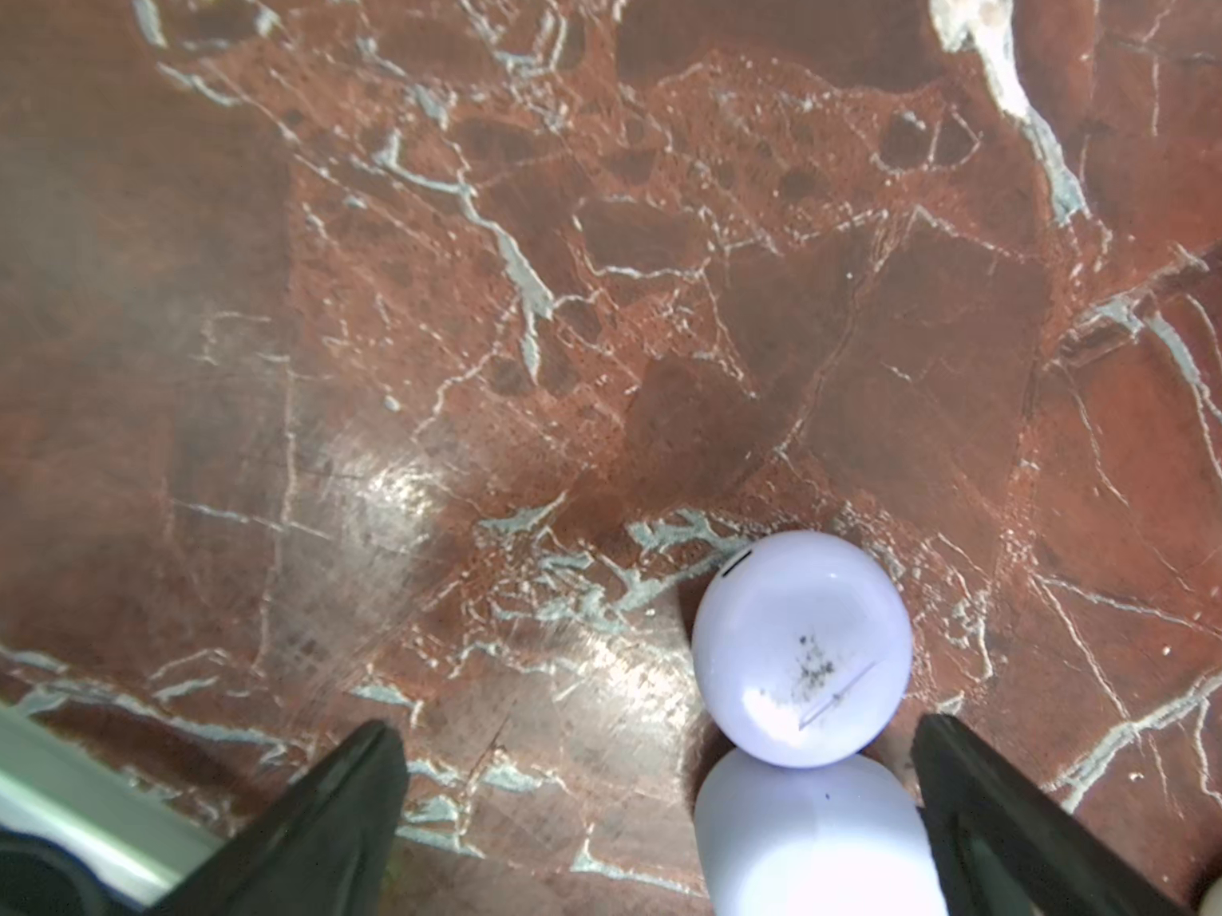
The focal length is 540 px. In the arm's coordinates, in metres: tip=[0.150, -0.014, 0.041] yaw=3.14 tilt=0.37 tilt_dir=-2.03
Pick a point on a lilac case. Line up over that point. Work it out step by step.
Lilac case: pixel (812, 838)
Going straight down, the gripper lands at: (634, 636)
Gap right in the image ≈ 0.035 m
Gap up in the image ≈ -0.032 m
Image right, in the arm's axes = (cos(yaw), sin(yaw)) = (cos(3.14), sin(3.14)) = (-1.000, 0.002)
Image up, in the arm's axes = (-sin(yaw), cos(yaw)) = (-0.002, -1.000)
Move = gap right · image right + gap up · image up = 0.035 · (-1.000, 0.002) + (-0.032) · (-0.002, -1.000) = (-0.035, 0.032) m
Target = tip + move = (0.150, -0.014) + (-0.035, 0.032) = (0.115, 0.018) m
Length of the move = √((-0.035)² + 0.032²) = 0.047 m
Lined up to begin with (within 0.02 m)? 0.047 ≥ 0.02, so no
